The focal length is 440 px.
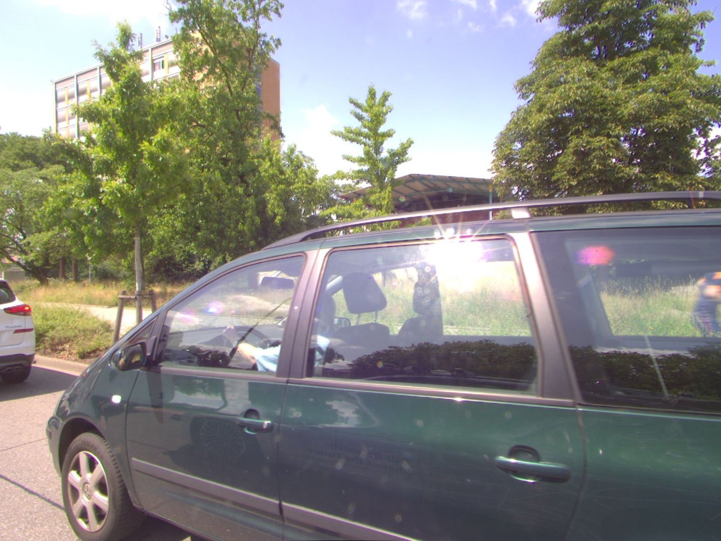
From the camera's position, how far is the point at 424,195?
5197 cm

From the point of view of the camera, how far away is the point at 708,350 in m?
2.44

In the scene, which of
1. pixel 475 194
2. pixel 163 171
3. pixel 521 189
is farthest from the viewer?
pixel 475 194

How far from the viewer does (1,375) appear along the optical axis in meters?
6.92

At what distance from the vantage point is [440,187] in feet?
141

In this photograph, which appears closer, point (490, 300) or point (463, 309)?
point (490, 300)

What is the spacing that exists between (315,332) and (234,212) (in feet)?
54.2

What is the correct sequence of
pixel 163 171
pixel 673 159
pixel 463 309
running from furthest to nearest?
pixel 673 159, pixel 163 171, pixel 463 309

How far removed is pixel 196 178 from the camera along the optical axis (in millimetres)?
8652

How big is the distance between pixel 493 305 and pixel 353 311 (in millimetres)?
714

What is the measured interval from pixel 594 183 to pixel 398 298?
13172 mm

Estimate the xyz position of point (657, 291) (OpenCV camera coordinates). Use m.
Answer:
(0.85, 0.06, 1.31)

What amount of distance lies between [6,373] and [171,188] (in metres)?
4.03

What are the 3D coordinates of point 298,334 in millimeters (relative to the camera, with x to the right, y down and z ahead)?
(-494, 496, 3514)

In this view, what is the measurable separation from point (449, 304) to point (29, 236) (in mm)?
35201

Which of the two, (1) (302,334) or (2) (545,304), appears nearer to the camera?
(2) (545,304)

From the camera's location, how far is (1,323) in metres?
5.80

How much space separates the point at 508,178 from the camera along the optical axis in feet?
52.7

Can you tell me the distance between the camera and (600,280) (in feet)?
4.55

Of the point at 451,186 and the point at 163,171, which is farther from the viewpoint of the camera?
the point at 451,186

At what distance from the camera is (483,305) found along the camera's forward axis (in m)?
1.51

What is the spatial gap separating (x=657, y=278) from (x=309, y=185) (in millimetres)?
18089

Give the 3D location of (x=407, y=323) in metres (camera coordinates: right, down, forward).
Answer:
(0.24, 0.27, 2.30)
